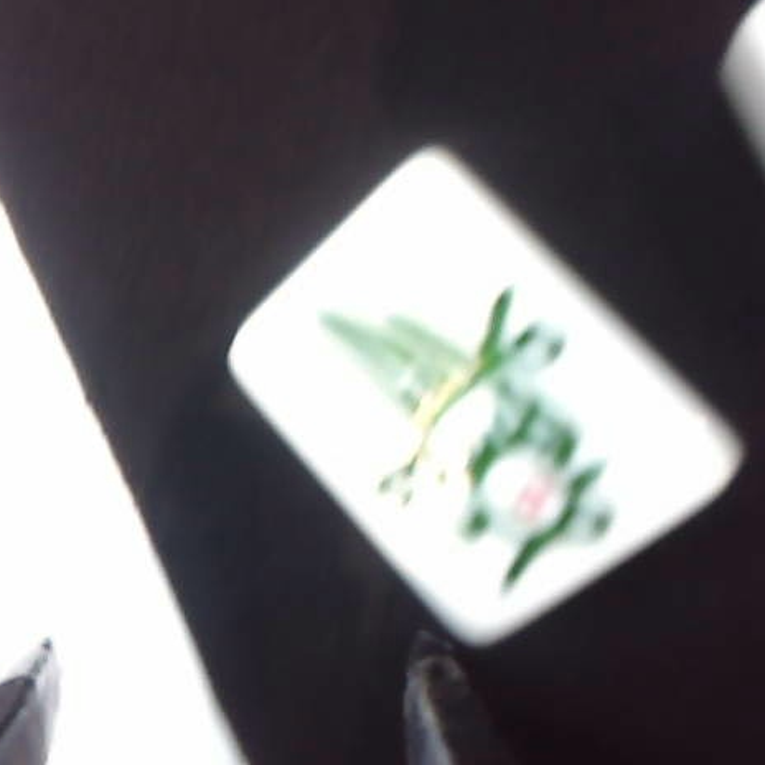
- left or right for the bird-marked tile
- right
